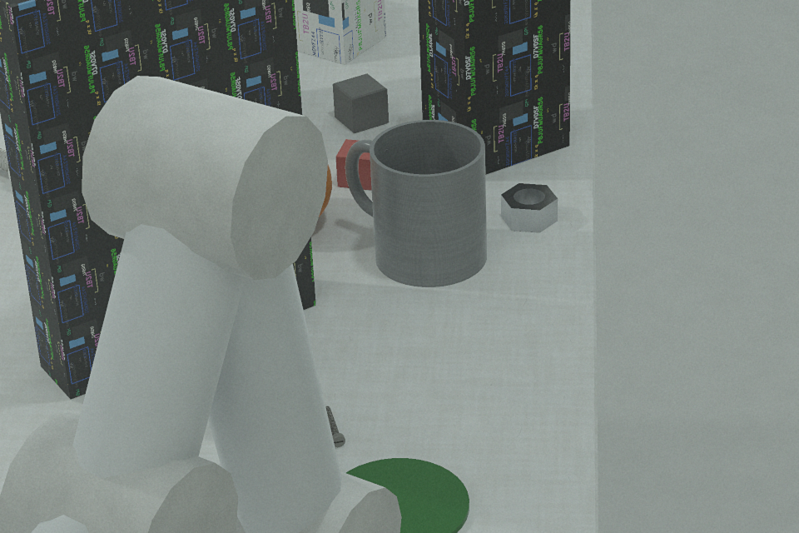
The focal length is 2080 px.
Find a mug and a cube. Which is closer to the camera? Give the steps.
Mug: pixel (424, 208), depth ≈ 150.7 cm
Cube: pixel (360, 103), depth ≈ 173.4 cm
Depths: 150.7 < 173.4
Closer to the camera: mug
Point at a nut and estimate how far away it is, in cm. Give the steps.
Position in the image: (529, 207)
Edge pixels: (501, 208), (557, 208)
Size in pixels = 557 - 501 = 56 px
Actual size ≈ 4.3 cm
Depth = focal length × actual size / size in pixels = 2080 × 4.3 / 56 = 159.7 cm
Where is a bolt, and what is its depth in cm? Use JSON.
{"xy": [336, 434], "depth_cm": 138.0}
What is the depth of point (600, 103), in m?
3.66
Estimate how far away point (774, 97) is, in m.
3.65
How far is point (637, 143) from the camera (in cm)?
353.1
